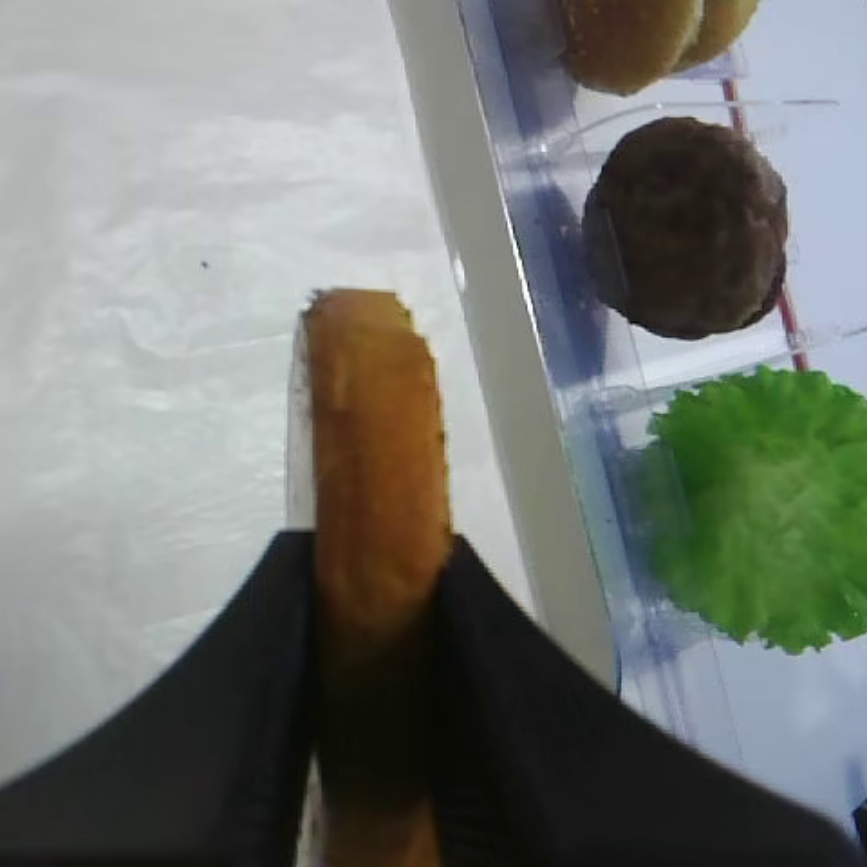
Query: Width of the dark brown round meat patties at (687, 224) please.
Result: About 8.5 cm
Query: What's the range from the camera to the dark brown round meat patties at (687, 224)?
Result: About 34.0 cm
